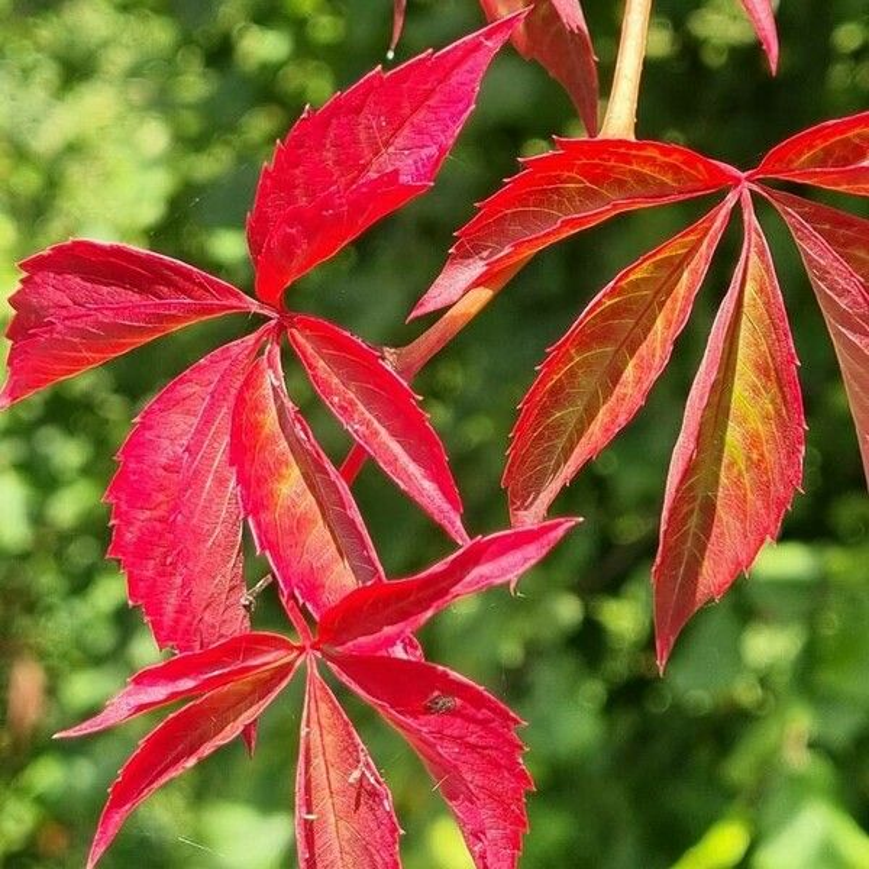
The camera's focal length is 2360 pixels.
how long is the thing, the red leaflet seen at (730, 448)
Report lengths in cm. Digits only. 9.0
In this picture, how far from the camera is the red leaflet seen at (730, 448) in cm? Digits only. 44.9
